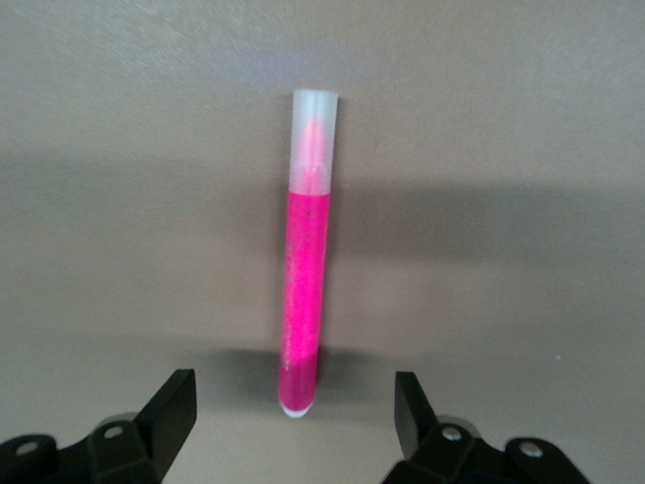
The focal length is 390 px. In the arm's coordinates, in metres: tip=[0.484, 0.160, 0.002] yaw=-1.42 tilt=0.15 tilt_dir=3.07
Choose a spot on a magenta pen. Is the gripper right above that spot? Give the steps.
Magenta pen: at (314, 106)
Going straight down, the gripper lands at: (299, 385)
Error right in the image ≈ 0.008 m
Error up in the image ≈ 0.111 m
Image right, in the arm's axes = (cos(yaw), sin(yaw)) = (cos(-1.42), sin(-1.42)) = (0.150, -0.989)
Image up, in the arm's axes = (-sin(yaw), cos(yaw)) = (0.989, 0.150)
Move = error right × image right + error up × image up = 0.008 × (0.150, -0.989) + 0.111 × (0.989, 0.150) = (0.111, 0.009) m
Target = tip + move = (0.484, 0.160) + (0.111, 0.009) = (0.595, 0.169) m
Distance to move = √(0.111² + 0.009²) = 0.111 m
Lined up (within 0.02 m)? 0.111 ≥ 0.02, so no
